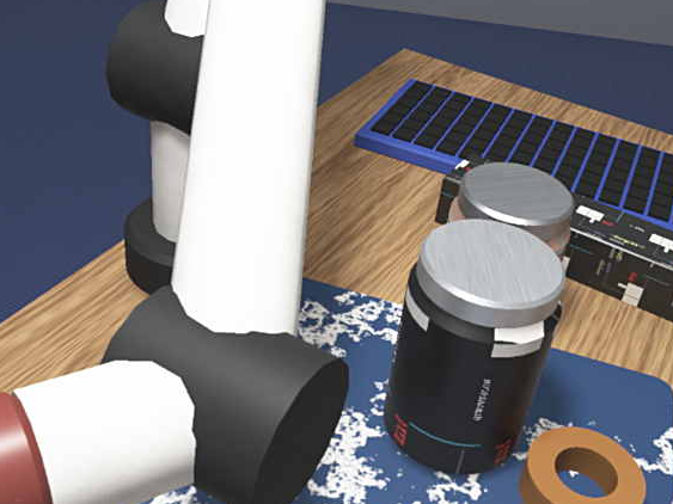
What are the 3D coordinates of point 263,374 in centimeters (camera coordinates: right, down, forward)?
(-2.5, 4.1, 29.1)

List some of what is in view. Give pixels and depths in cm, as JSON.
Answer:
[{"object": "keyboard", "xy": [600, 172], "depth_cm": 68.0}, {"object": "jar", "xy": [471, 344], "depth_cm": 38.0}]

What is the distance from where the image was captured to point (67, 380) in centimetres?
29.1

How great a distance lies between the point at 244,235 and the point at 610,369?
0.292 m

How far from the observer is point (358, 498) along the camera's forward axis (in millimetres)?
420

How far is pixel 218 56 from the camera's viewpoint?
0.344 metres

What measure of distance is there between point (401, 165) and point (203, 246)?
15.41 inches

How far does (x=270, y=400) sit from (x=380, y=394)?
0.201m

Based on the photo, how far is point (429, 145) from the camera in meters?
0.687

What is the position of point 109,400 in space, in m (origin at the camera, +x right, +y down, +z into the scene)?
(-0.074, 0.049, 0.282)

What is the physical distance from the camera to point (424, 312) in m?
0.390

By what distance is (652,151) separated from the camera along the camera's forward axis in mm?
721

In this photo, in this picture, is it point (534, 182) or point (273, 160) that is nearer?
point (273, 160)

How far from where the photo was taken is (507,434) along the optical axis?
16.59 inches

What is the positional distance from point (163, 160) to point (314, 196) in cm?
17.2

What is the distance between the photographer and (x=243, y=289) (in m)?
0.311

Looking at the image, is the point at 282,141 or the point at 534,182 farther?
the point at 534,182
